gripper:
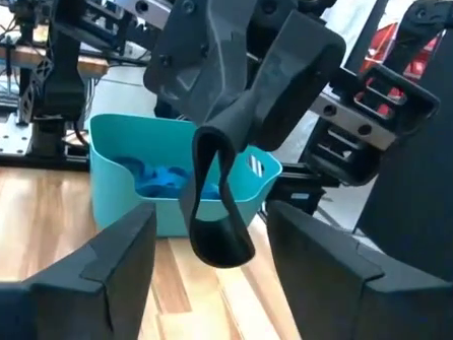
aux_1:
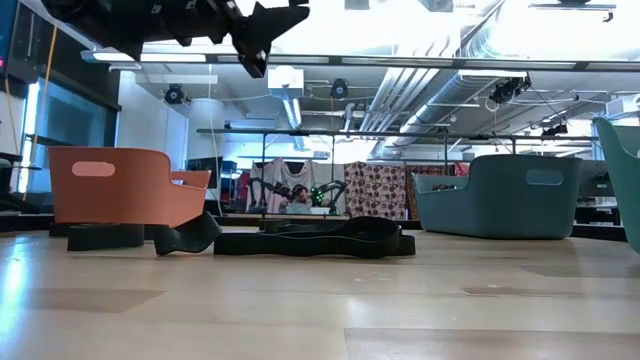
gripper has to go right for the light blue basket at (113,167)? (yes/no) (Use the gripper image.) No.
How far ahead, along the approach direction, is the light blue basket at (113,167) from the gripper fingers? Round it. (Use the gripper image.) 0.27 m.
